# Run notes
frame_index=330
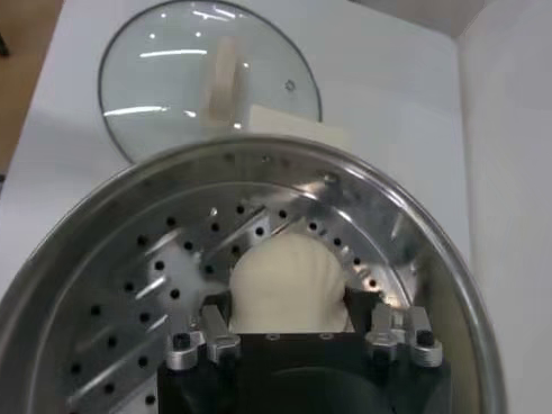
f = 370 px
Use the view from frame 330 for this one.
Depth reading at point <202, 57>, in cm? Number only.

49.0

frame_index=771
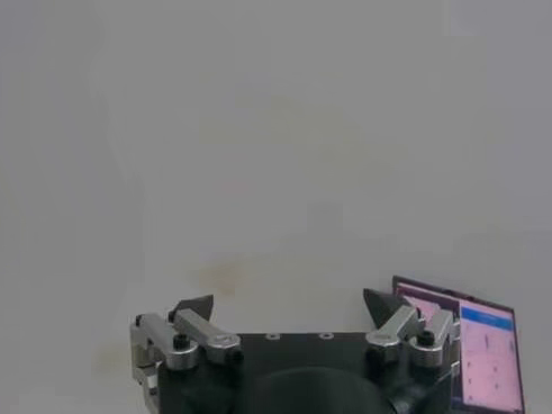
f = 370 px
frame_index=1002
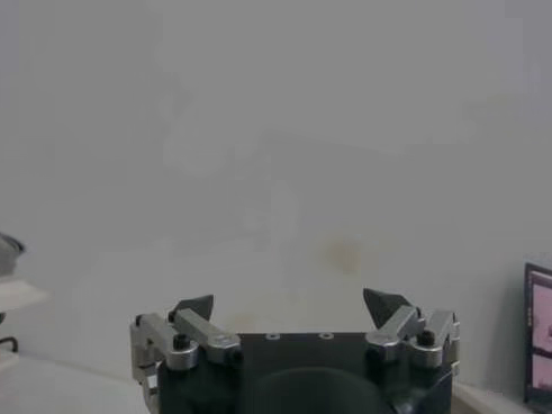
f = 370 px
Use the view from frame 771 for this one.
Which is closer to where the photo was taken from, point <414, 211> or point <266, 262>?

point <266, 262>

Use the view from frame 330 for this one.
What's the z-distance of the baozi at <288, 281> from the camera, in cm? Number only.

23.1

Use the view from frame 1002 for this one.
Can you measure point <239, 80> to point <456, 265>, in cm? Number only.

56.7

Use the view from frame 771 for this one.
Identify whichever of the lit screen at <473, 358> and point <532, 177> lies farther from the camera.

point <532, 177>

